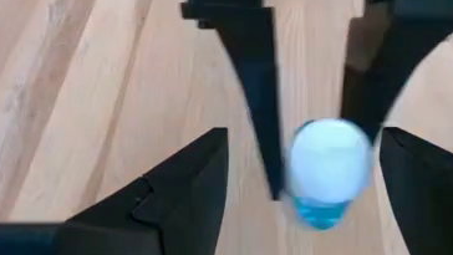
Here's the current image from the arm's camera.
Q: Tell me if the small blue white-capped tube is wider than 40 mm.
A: No
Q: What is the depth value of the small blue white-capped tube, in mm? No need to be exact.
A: 107 mm
